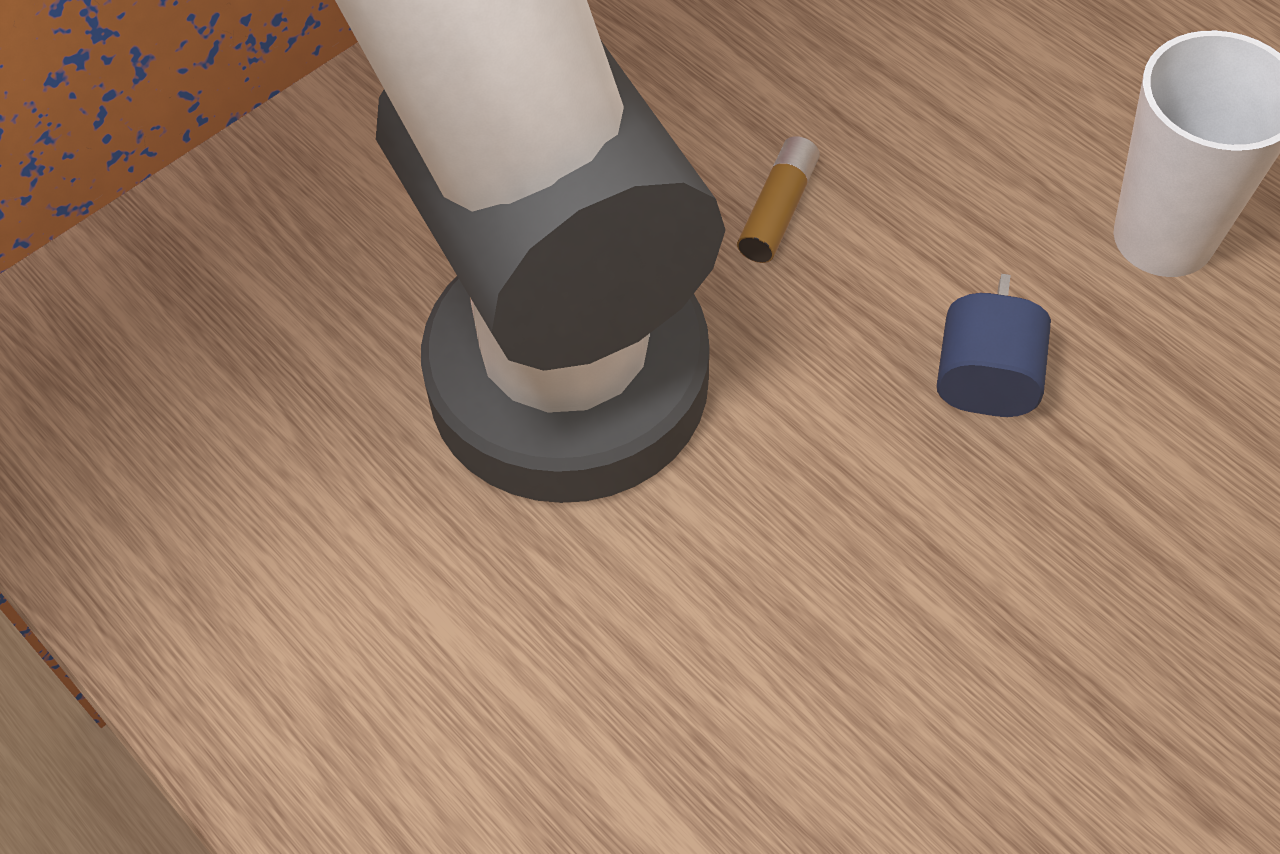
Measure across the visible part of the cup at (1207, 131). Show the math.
Physical size ≈ 11.1 cm
Edge pixels: (1180, 275), (1227, 32)
Size in the image = sqrt((1227 - 1180)^2 + (275 - 32)^2) = 248 px
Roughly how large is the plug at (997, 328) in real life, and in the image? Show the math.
Physical size ≈ 6.3 cm
Edge pixels: (986, 414), (1005, 274)
Size in the image = sqrt((1005 - 986)^2 + (414 - 274)^2) = 141 px
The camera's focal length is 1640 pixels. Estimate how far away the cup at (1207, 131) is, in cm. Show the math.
Depth = focal length * physical size / size in the image = 1640 * 11.1 / 248 = 73.4 cm
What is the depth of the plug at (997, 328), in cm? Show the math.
Depth = focal length * physical size / size in the image = 1640 * 6.3 / 141 = 73.3 cm
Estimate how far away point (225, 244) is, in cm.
77.8
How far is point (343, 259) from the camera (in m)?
0.772
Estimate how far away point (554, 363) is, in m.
0.614
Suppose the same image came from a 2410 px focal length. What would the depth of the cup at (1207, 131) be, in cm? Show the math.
Depth = focal length * physical size / size in the image = 2410 * 11.1 / 248 = 107.9 cm
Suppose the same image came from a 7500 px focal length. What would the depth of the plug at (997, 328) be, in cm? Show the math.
Depth = focal length * physical size / size in the image = 7500 * 6.3 / 141 = 335.1 cm
